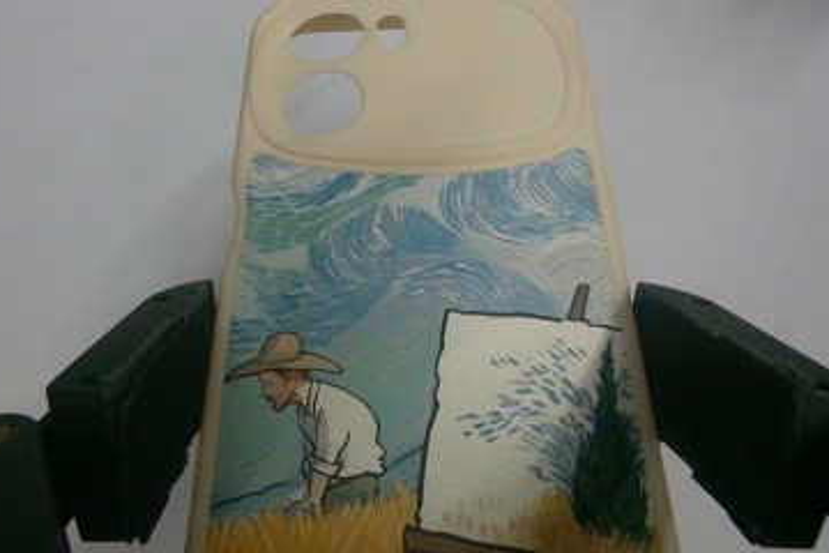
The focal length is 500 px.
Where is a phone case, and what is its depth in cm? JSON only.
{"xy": [429, 413], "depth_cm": 7.9}
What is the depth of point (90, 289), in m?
0.184
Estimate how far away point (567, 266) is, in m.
0.088
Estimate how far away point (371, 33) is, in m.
0.112
